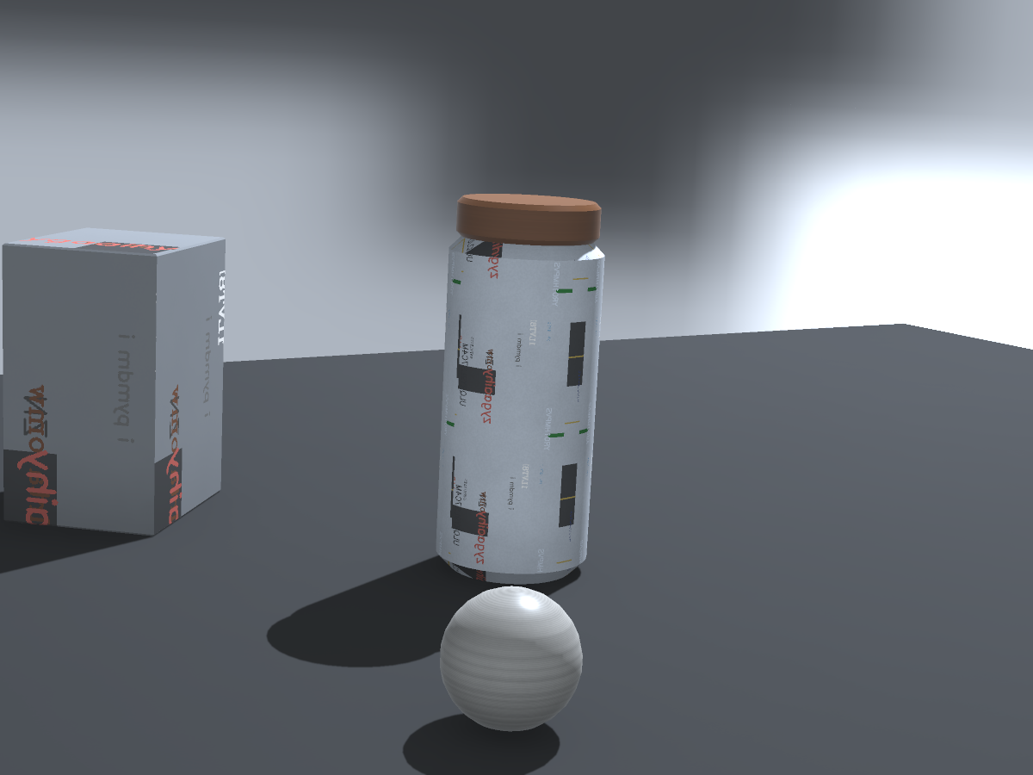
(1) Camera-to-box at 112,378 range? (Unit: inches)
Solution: 26.3 in
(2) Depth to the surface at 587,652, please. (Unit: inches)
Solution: 22.3 in
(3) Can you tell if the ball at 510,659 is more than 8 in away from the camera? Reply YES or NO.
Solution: YES
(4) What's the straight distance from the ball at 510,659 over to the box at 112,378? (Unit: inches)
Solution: 10.4 in
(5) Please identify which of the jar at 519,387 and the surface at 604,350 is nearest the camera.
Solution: The jar at 519,387
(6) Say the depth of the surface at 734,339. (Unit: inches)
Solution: 50.7 in
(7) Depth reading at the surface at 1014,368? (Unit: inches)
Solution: 47.9 in
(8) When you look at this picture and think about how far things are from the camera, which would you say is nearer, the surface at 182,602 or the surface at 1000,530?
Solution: The surface at 182,602
